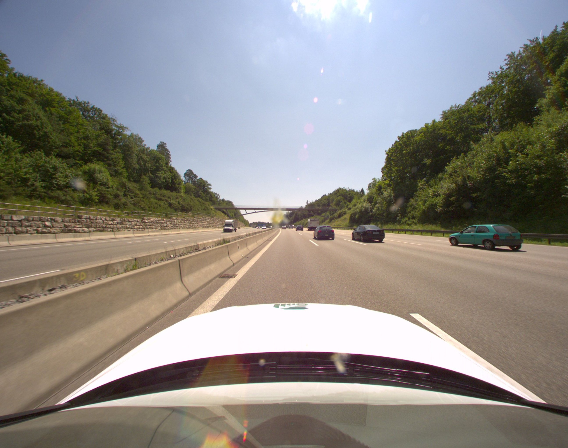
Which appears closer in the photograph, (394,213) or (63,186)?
(63,186)

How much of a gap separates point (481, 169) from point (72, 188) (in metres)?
56.7

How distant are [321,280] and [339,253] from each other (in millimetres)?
5368

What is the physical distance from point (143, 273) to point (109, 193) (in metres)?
47.4

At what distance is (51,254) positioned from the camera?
1238 centimetres

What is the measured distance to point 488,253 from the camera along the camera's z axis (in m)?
10.4

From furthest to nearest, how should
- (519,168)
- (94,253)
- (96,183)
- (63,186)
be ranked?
(96,183), (63,186), (519,168), (94,253)

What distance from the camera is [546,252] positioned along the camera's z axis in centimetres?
1060

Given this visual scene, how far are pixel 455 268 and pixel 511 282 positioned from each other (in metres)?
1.77

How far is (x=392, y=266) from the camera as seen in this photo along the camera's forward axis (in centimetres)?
753

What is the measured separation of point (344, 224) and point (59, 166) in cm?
6936

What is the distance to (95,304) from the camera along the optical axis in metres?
2.61

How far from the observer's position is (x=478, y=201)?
2677cm

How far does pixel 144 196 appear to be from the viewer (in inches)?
1953

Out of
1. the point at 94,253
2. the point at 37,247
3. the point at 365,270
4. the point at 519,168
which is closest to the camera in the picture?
the point at 365,270

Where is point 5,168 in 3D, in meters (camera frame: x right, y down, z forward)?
(-34.50, -6.60, 25.99)

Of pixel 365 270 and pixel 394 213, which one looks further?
pixel 394 213

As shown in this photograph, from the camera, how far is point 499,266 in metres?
7.06

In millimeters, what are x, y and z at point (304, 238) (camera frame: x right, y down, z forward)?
(1794, 1725, 23002)

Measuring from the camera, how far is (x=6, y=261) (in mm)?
9842

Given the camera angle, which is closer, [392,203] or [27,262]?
[27,262]

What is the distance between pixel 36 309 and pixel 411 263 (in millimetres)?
9089

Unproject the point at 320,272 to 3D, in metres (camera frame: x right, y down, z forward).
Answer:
(1.02, 1.55, 6.68)
